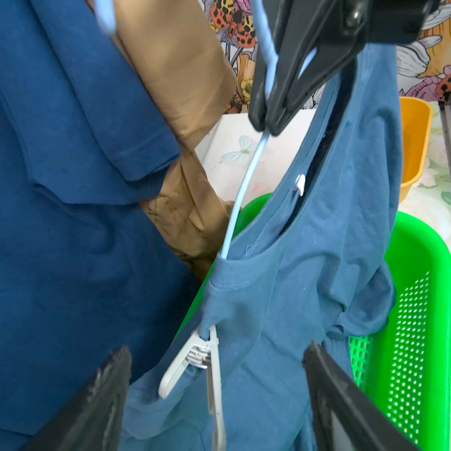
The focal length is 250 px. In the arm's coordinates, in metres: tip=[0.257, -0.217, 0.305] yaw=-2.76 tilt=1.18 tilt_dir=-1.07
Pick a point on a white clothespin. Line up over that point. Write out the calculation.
White clothespin: at (177, 370)
Spot straight below the gripper: (282, 415)
Offset right in the picture ~ -0.046 m
Offset up in the picture ~ 0.011 m
Picture right, in the arm's axes = (cos(yaw), sin(yaw)) = (cos(-2.76), sin(-2.76)) = (-0.928, -0.372)
Picture up, in the arm's axes = (-sin(yaw), cos(yaw)) = (0.372, -0.928)
Move = offset right * picture right + offset up * picture up = -0.046 * (-0.928, -0.372) + 0.011 * (0.372, -0.928) = (0.047, 0.007) m
Target = tip + move = (0.257, -0.217) + (0.047, 0.007) = (0.304, -0.210) m
Length of the move = sqrt(0.047**2 + 0.007**2) = 0.048 m
Lined up before the move (within 0.02 m)? 0.048 >= 0.02, so no
